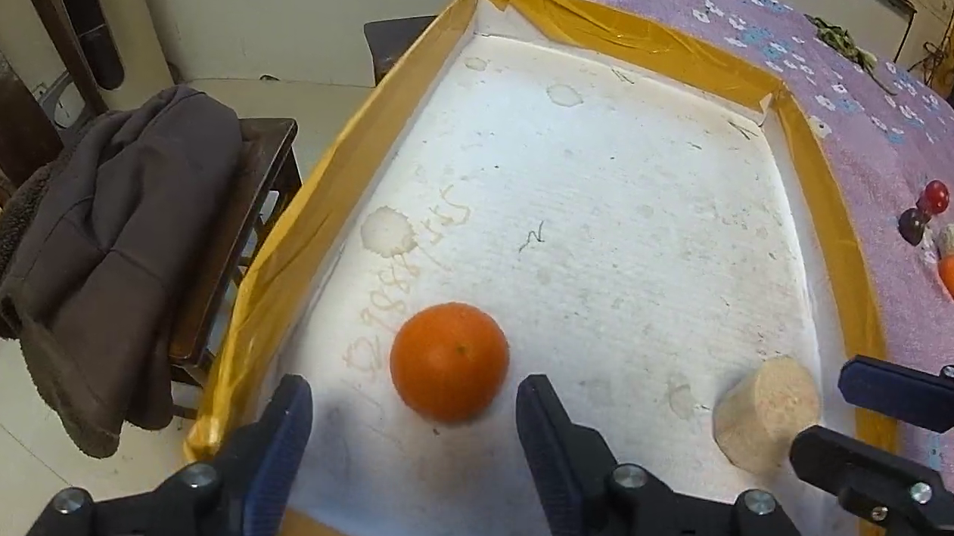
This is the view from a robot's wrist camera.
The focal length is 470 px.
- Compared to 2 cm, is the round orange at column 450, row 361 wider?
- Yes
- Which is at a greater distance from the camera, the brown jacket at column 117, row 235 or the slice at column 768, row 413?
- The farther one is the brown jacket.
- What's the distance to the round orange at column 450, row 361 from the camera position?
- Around 12.2 cm.
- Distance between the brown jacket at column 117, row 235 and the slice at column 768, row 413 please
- They're about 59.6 cm apart.
